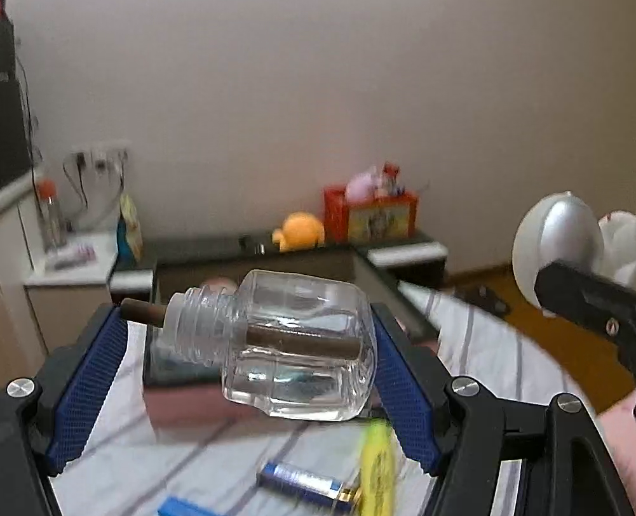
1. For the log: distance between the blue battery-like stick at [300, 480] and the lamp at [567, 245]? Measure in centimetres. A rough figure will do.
24
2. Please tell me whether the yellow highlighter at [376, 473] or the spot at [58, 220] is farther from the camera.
spot at [58, 220]
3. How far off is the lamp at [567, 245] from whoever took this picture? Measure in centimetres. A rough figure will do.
13
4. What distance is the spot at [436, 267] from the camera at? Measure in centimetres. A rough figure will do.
143
